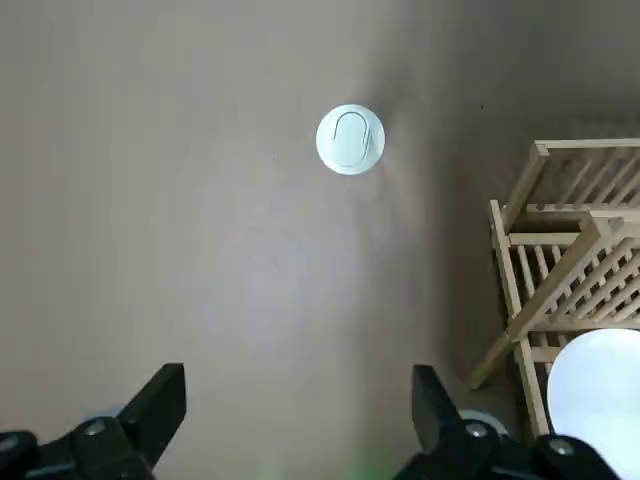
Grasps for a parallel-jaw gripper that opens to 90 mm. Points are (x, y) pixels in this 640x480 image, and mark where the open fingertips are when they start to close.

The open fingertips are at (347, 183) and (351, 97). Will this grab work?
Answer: Yes

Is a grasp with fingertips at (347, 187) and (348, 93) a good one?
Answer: Yes

